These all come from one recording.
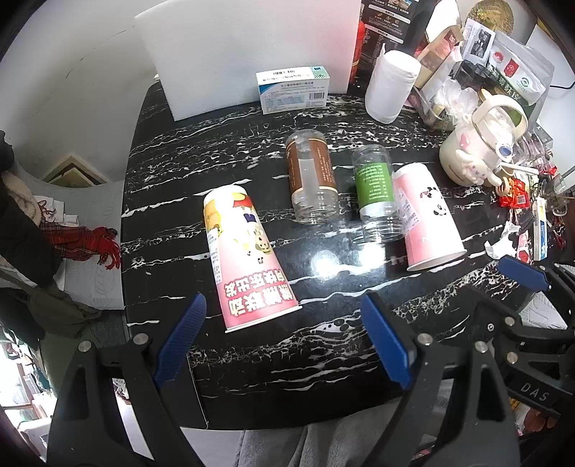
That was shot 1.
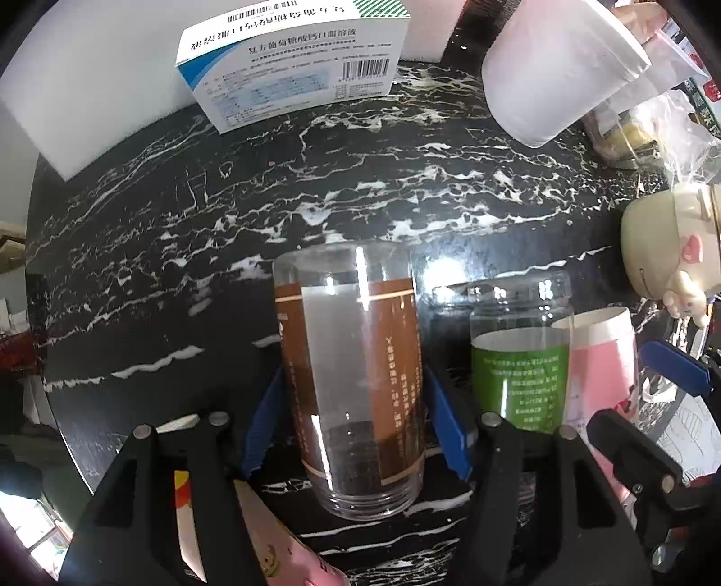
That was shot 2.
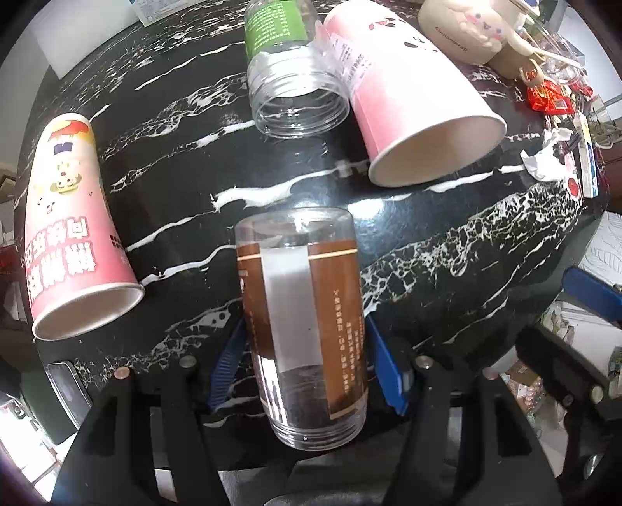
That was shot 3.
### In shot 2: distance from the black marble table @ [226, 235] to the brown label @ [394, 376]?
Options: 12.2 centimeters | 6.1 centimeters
12.2 centimeters

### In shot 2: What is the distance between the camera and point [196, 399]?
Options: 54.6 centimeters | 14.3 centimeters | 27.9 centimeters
14.3 centimeters

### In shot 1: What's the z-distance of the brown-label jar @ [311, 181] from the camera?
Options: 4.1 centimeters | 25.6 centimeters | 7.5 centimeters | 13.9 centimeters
25.6 centimeters

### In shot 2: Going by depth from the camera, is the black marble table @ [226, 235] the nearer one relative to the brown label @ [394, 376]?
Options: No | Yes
No

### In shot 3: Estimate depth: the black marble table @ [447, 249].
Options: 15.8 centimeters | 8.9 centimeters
15.8 centimeters

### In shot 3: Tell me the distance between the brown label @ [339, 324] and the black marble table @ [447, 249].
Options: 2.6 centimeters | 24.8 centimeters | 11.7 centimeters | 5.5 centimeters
11.7 centimeters

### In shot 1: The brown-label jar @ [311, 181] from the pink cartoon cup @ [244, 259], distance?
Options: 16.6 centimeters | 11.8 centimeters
11.8 centimeters

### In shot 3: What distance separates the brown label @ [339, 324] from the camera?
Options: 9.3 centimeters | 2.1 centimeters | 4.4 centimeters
9.3 centimeters

